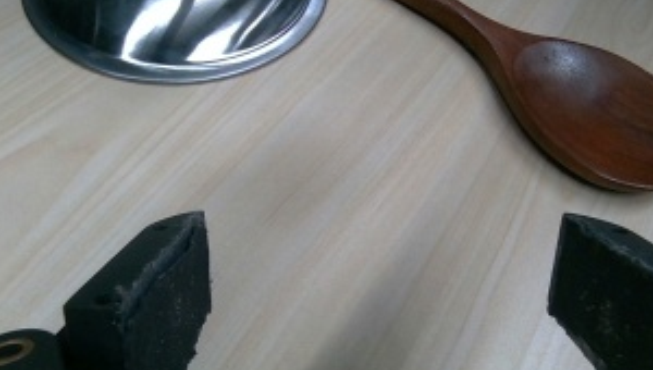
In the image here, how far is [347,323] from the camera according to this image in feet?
0.528

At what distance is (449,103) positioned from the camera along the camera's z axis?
221mm

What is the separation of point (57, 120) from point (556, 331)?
21.0 cm

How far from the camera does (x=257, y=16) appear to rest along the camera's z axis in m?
0.233

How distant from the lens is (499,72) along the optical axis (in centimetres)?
22.2

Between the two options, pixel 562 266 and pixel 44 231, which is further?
pixel 44 231

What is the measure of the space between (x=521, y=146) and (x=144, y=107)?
0.165m

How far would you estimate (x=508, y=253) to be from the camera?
0.593 feet

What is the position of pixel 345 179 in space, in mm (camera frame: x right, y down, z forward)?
(8, -2, 193)

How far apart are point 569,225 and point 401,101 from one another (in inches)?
5.41

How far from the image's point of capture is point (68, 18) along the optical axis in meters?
0.221

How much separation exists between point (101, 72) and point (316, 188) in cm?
10.9

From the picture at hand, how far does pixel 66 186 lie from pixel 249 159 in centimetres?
6.9

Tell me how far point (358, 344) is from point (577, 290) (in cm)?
8.6

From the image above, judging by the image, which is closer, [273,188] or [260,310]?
[260,310]

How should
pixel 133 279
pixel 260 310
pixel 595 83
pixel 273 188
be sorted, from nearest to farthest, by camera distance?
pixel 133 279 < pixel 260 310 < pixel 273 188 < pixel 595 83

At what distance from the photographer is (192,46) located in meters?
0.218

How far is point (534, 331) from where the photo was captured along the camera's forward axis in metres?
0.165

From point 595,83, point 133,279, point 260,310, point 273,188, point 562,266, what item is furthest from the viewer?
point 595,83

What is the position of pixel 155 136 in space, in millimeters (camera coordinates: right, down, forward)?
(-70, -20, 196)

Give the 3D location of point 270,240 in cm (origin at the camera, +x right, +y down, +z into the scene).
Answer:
(-2.0, 2.1, 17.5)

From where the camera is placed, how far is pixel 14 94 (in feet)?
0.660
